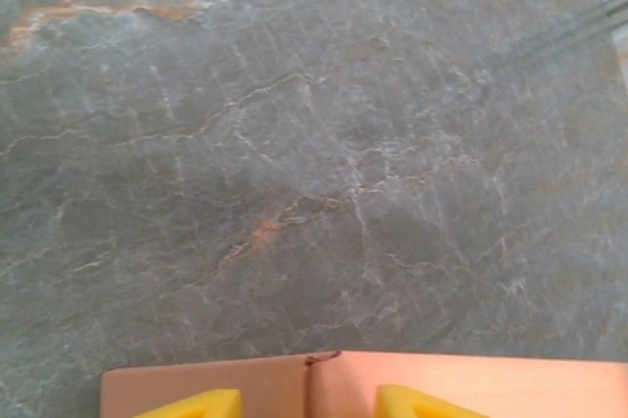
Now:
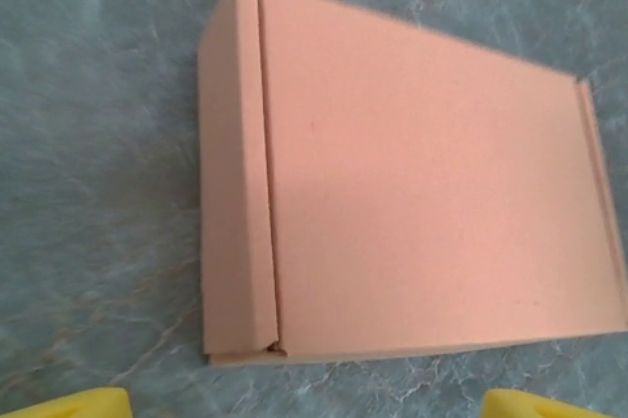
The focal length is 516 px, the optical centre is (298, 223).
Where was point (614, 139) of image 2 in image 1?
[513, 302]
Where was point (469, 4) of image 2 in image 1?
[402, 184]
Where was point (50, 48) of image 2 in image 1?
[10, 267]
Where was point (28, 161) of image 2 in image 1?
out of view
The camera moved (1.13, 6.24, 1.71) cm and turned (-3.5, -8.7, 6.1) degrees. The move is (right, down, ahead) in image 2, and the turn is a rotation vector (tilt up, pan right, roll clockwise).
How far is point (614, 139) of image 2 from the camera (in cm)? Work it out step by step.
Same point in image 1: (513, 302)
Lens distortion: small
Without the rotation = (513, 302) rotated by (3.5, 8.7, -6.1) degrees = (616, 246)
Shift in y = 246 − 139 = 107 px
Pixels from centre = 246 − 223 = 23 px
Depth = (focal length × move down − pixels from centre × move ahead) ÷ shift = (516 × 6.24 − 23 × 1.71) ÷ 107 = (3219.84 − 39.33) ÷ 107 = 3180.51 ÷ 107 = 29.7 cm
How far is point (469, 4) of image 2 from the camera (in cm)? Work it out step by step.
Same point in image 1: (402, 184)
Lens distortion: small
Without the rotation = (402, 184) rotated by (3.5, 8.7, -6.1) degrees = (481, 134)
Shift in y = 134 − 4 = 130 px
Pixels from centre = 134 − 223 = -89 px
Depth = (focal length × move down − pixels from centre × move ahead) ÷ shift = (516 × 6.24 − (-89) × 1.71) ÷ 130 = (3219.84 − (-152.19)) ÷ 130 = 3372.03 ÷ 130 = 25.9 cm
